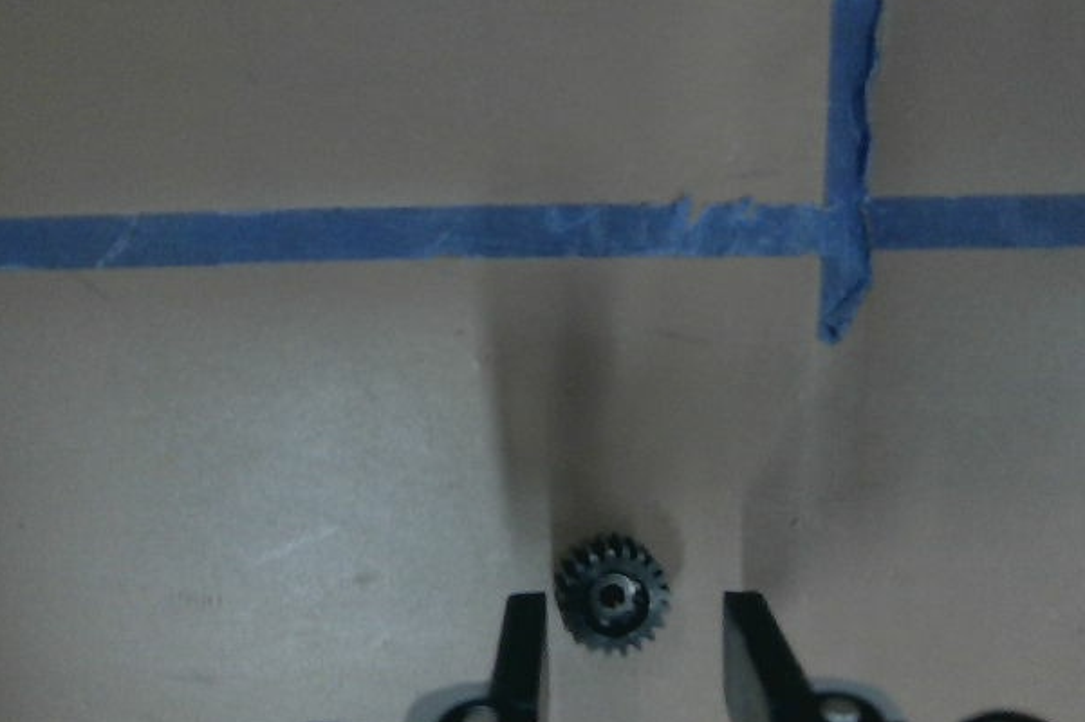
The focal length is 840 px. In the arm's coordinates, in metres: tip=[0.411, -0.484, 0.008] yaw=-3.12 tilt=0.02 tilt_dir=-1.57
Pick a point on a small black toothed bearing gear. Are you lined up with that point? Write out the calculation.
Small black toothed bearing gear: pixel (611, 583)
Where the gripper would land: (631, 625)
Offset right in the picture ~ -0.004 m
Offset up in the picture ~ 0.009 m
Picture right, in the arm's axes = (cos(yaw), sin(yaw)) = (cos(-3.12), sin(-3.12)) = (-1.000, -0.022)
Picture up, in the arm's axes = (-sin(yaw), cos(yaw)) = (0.022, -1.000)
Move = offset right * picture right + offset up * picture up = -0.004 * (-1.000, -0.022) + 0.009 * (0.022, -1.000) = (0.004, -0.009) m
Goal = tip + move = (0.411, -0.484) + (0.004, -0.009) = (0.415, -0.493) m
Distance to move = sqrt(0.004**2 + (-0.009)**2) = 0.010 m
Lined up (within 0.02 m)? 0.010 < 0.02, so yes
